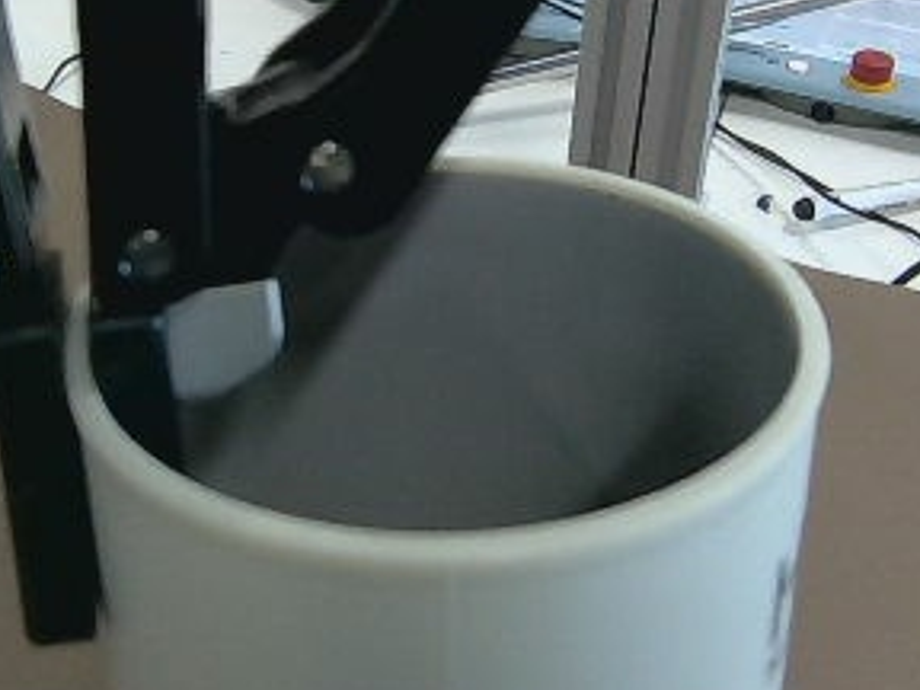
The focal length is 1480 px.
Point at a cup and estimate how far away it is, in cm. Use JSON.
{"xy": [439, 682], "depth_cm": 13.6}
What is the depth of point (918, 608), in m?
0.519
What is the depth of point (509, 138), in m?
1.012
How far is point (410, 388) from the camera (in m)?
0.210
